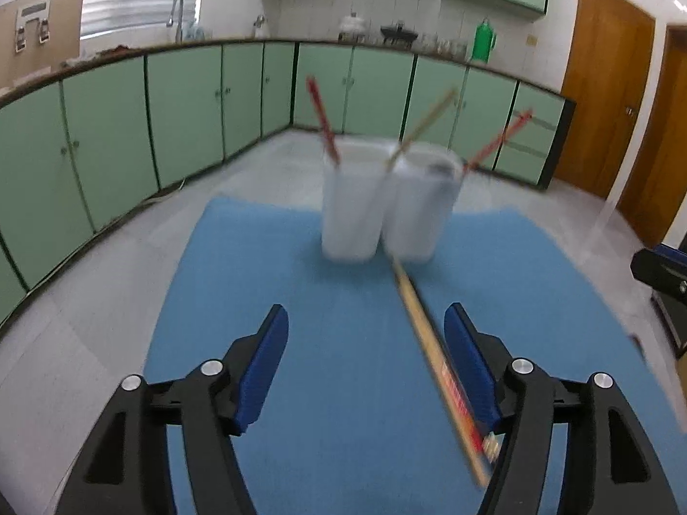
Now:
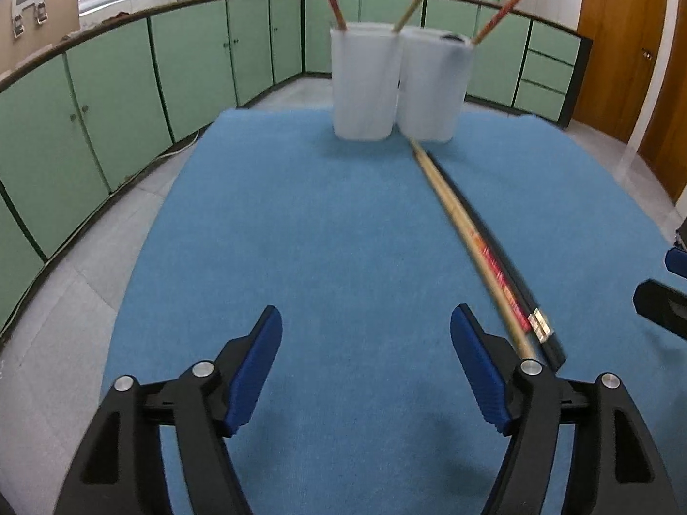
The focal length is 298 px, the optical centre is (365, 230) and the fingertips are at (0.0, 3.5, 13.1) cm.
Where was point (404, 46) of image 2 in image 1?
[393, 183]
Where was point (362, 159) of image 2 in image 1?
[348, 285]
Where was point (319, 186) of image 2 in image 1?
[308, 314]
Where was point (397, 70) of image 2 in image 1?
[384, 202]
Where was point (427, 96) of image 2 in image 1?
[411, 222]
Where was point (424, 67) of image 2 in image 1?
[411, 199]
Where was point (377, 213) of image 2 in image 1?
[360, 349]
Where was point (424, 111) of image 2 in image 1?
[408, 235]
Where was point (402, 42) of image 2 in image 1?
[391, 180]
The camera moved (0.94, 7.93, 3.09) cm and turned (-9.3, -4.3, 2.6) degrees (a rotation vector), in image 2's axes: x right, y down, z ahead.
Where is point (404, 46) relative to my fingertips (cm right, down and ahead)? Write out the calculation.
In image 1: (393, 183)
Lens distortion: too large to triangulate
Estimated depth ≈ 23.9 cm
Right of the camera ≈ 3.7 cm
Down from the camera ≈ -17.3 cm
Offset = (right, down, depth) - fingertips = (3.7, -17.3, 23.9) - (0.0, 3.5, 13.1) = (3.7, -20.8, 10.8) cm
Would the fingertips close on that exact spot? no
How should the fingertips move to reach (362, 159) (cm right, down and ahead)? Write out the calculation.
In image 1: (348, 285)
Lens distortion: small
Without the rotation = (348, 285) rotated by (9.3, 4.3, -2.6) degrees = (372, 236)
Disparity in y = 236 - 159 = 77 px
Pixels from centre = 236 - 230 = 6 px
Depth = (focal length × move down - pixels from centre × move ahead) / disparity = (298 × 7.93 - 6 × 3.09) / 77 = (2363.14 - 18.54) / 77 = 2344.6 / 77 = 30.4 cm
Right of the camera = (x - centre x) × depth / focal length = (362 - 365) × 30.4 / 298 = -0.3 cm
Down from the camera = (y - centre y) × depth / focal length = (159 - 230) × 30.4 / 298 = -7.2 cm
Offset = (right, down, depth) - fingertips = (-0.3, -7.2, 30.4) - (0.0, 3.5, 13.1) = (-0.3, -10.7, 17.3) cm
Would the fingertips close on that exact spot? no
